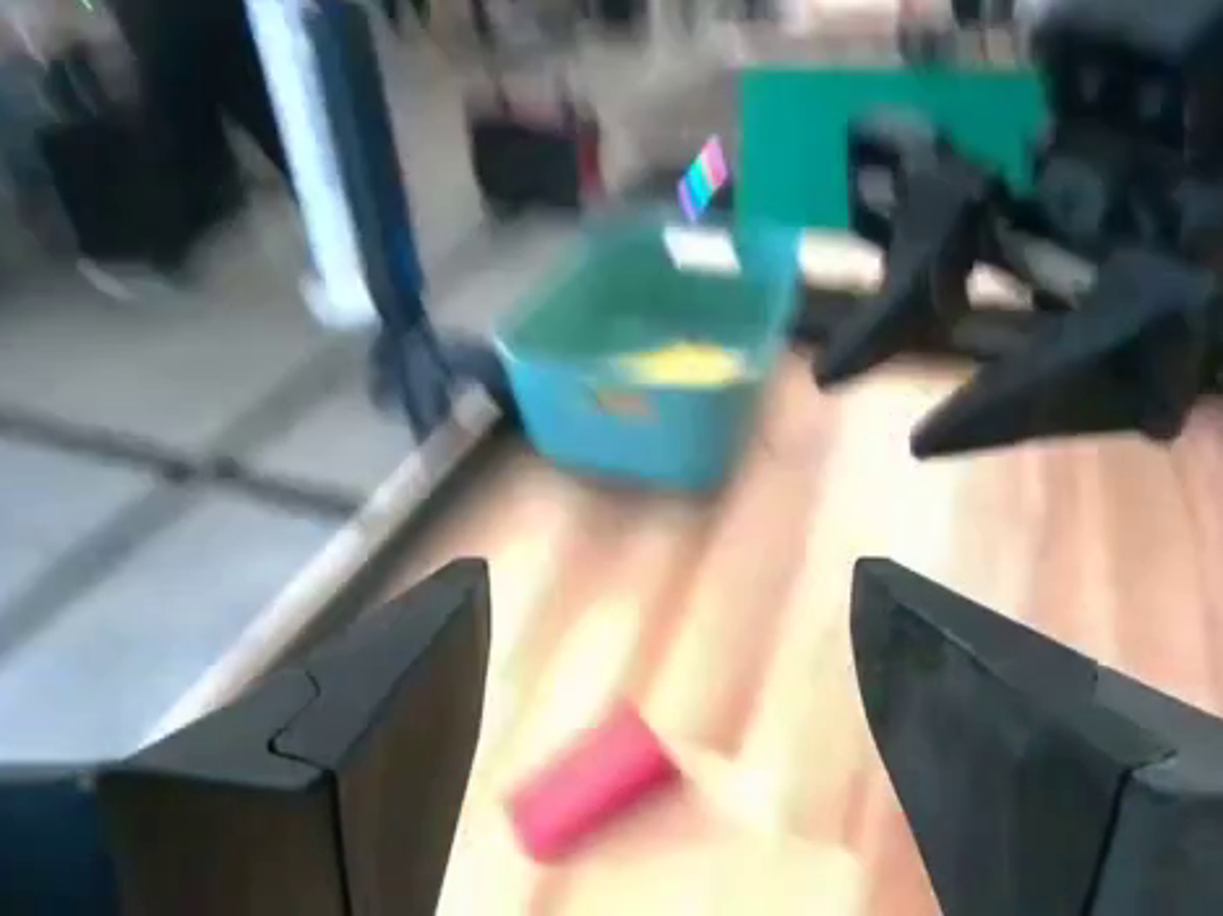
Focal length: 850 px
Operator: If a loop walks image rows from top to bottom, which of the green block at 801,105 or the red block at 611,771 does it hit last?
Robot: the red block
Operator: To stretch a string straight from the camera to one object, which needs the longer string, the red block at 611,771 or the green block at 801,105?
Robot: the green block
Operator: When swapping the red block at 611,771 and the green block at 801,105, which object travels toward the left of the frame: the red block at 611,771 or the green block at 801,105?
Robot: the green block
Operator: Suppose a depth sensor read the green block at 801,105 as exactly as far away as the red block at 611,771, and the reading for the red block at 611,771 was accurate. Was the reading for the green block at 801,105 too low or too high?
Robot: too low
Operator: Which way should the green block at 801,105 slide to get closer to the centre of the photo, left or right?
Robot: left
